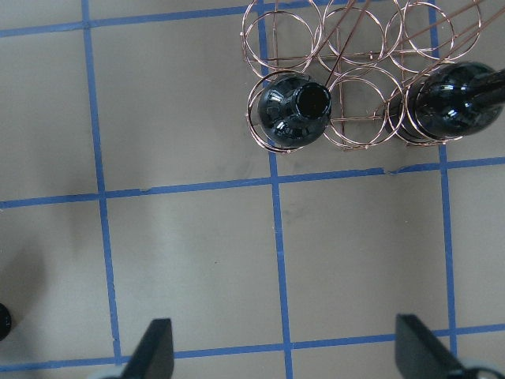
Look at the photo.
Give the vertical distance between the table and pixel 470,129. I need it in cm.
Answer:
16.4
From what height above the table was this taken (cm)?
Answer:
51.8
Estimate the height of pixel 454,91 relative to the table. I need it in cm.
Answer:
17.0
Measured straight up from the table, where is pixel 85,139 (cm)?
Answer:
0.0
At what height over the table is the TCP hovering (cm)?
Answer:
36.1
